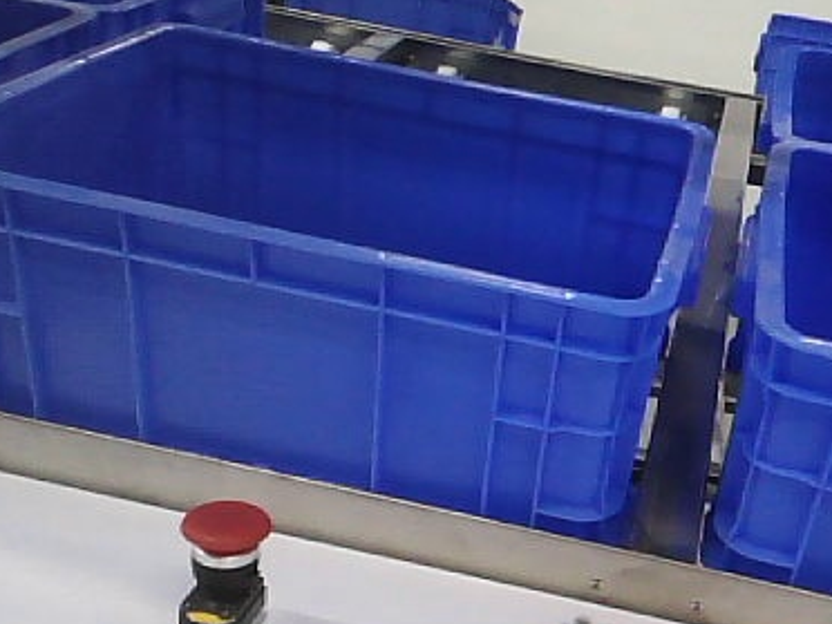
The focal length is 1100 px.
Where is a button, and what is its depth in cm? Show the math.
Pixel: (222, 580)
Opposite edges: (192, 589), (266, 592)
Apparent size = sqrt((266 - 192)^2 + (592 - 589)^2) = 74 px
Real size: about 3.3 cm
Depth = focal length * real size / apparent size = 1100 * 3.3 / 74 = 49.1 cm
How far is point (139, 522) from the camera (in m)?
0.62
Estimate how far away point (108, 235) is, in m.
0.57
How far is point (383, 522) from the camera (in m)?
0.62
